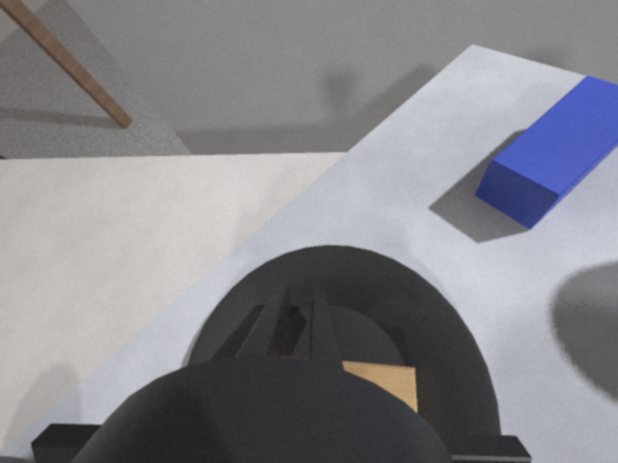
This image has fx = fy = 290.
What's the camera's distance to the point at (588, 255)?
15.6 centimetres
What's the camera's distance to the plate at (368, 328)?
16.1 centimetres
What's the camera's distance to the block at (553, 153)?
15.1 centimetres
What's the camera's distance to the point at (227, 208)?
23.5 centimetres
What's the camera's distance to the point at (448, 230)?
18.1 centimetres
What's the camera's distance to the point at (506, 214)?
17.6 centimetres
